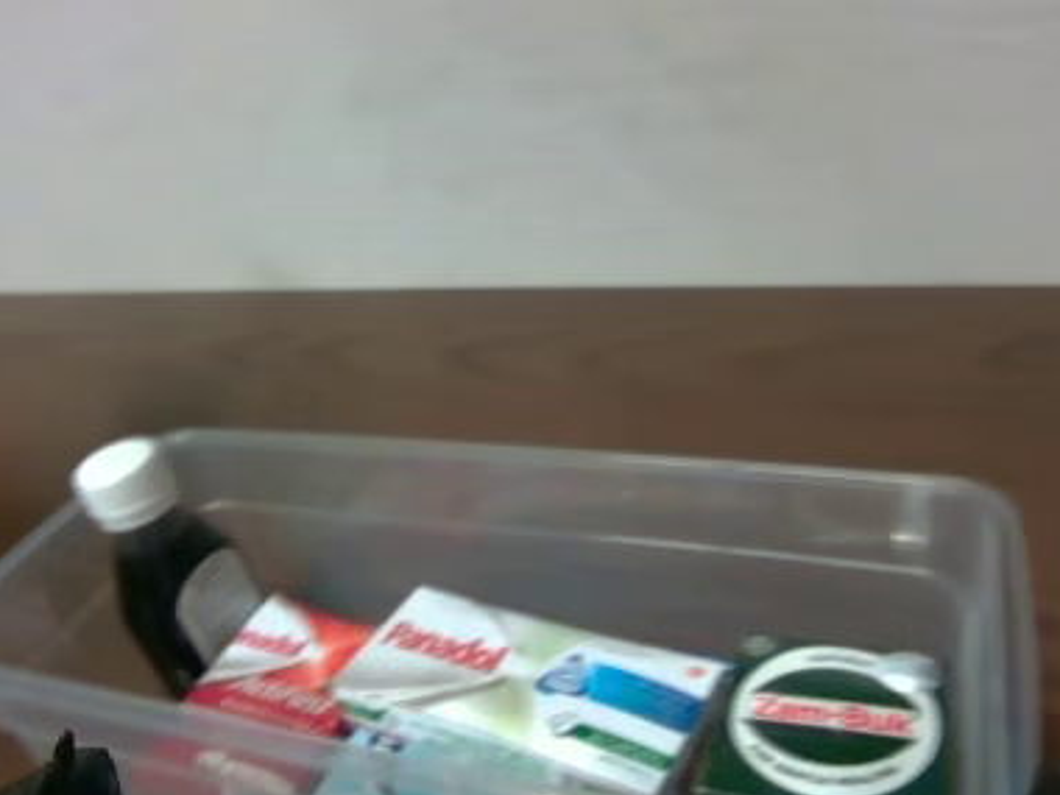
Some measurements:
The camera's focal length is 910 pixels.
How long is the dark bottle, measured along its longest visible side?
roughly 88 mm
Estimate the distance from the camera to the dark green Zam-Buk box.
roughly 252 mm
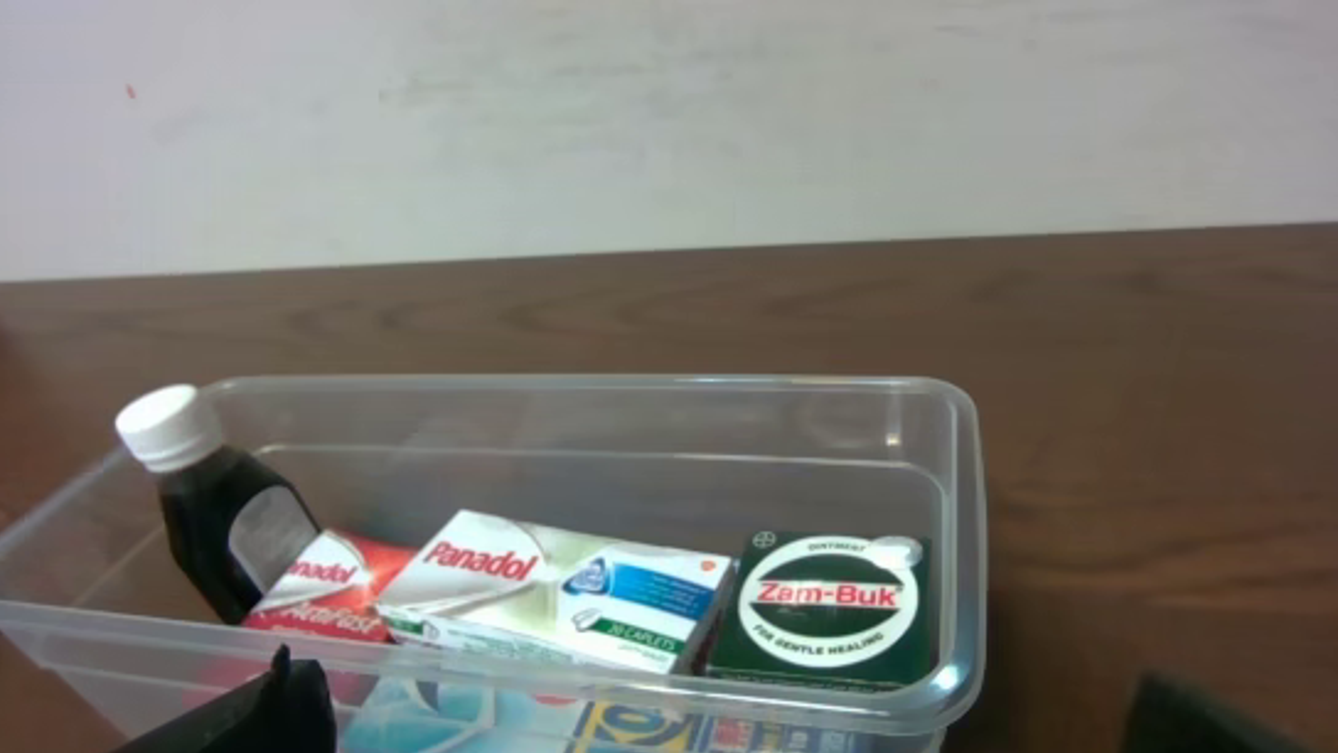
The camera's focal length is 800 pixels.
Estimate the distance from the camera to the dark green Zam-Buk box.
roughly 240 mm
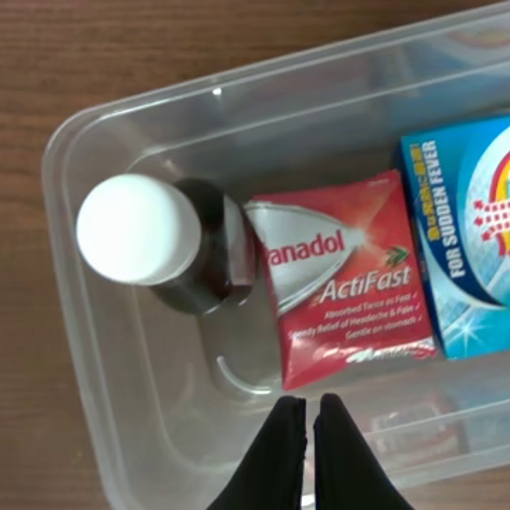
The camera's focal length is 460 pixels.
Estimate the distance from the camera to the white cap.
roughly 121 mm
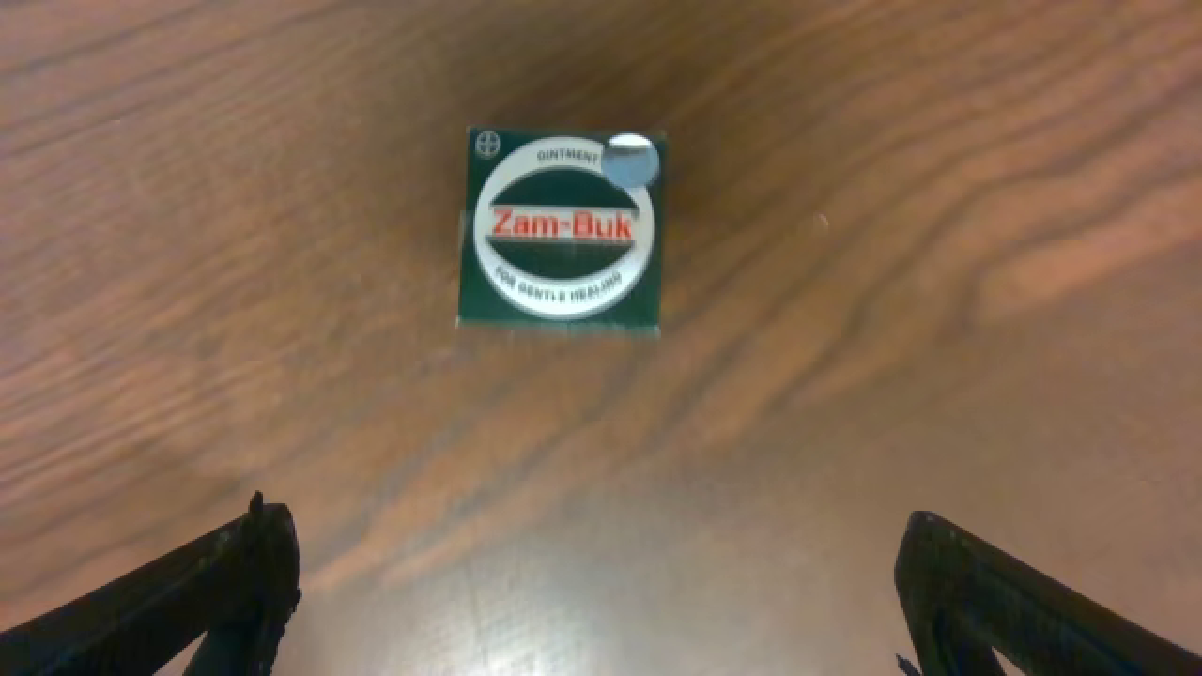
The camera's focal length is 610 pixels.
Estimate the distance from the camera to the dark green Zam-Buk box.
roughly 187 mm
